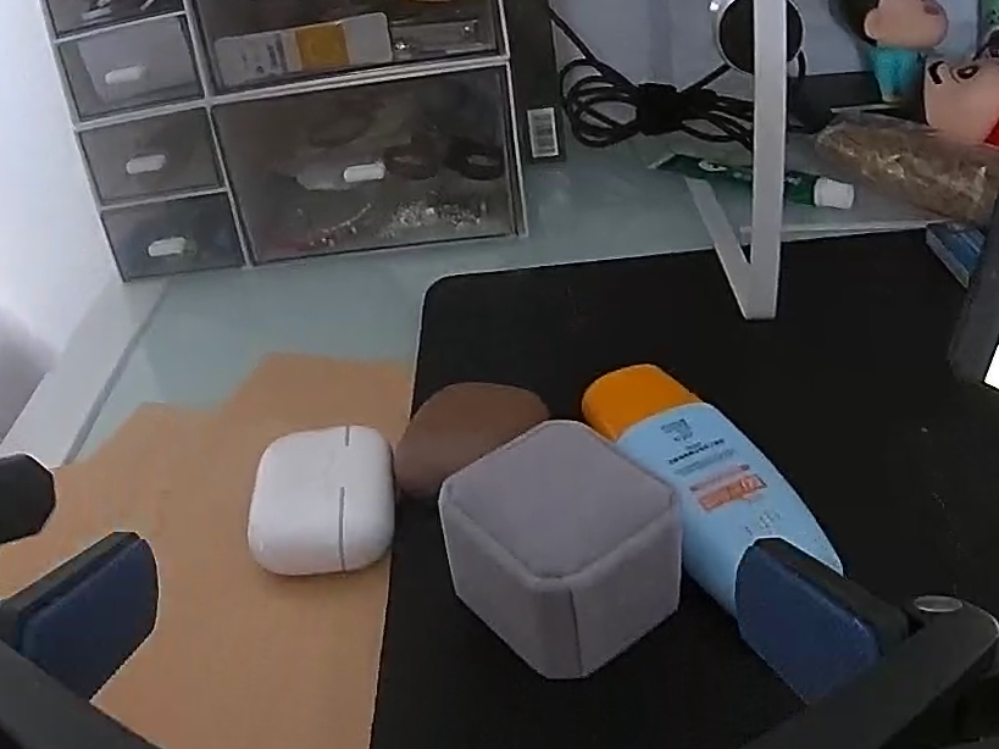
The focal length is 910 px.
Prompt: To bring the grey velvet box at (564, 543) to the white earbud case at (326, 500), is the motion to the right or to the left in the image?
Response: left

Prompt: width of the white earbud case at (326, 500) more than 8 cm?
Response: no

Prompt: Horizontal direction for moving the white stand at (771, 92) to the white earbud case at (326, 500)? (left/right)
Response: left

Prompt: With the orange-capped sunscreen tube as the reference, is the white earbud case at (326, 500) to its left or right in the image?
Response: left

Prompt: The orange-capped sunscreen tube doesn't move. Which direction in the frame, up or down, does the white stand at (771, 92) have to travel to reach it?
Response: down

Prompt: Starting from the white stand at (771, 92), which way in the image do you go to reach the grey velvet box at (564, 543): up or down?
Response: down

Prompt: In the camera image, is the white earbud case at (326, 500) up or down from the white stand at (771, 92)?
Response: down

